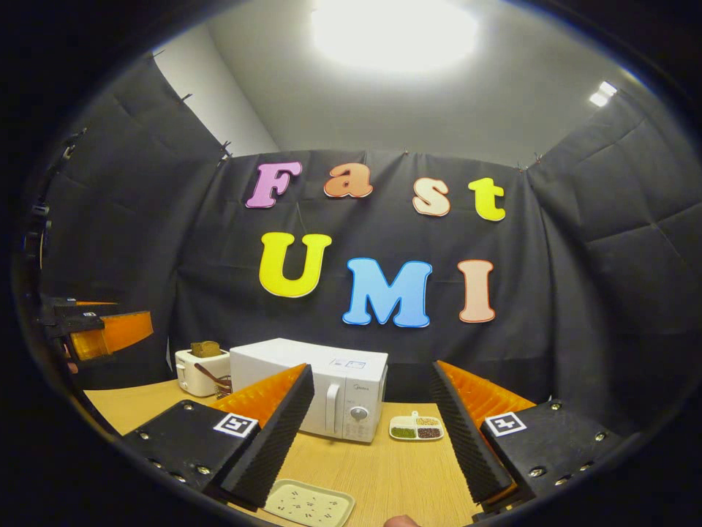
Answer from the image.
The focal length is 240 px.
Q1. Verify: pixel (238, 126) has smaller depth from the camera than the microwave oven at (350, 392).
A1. no

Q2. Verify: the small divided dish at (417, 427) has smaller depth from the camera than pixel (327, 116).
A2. yes

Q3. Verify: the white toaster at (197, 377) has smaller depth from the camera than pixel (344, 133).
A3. yes

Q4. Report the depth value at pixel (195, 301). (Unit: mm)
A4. 954 mm

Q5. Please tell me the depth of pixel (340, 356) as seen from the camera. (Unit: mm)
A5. 614 mm

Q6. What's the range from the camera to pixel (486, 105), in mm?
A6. 1505 mm

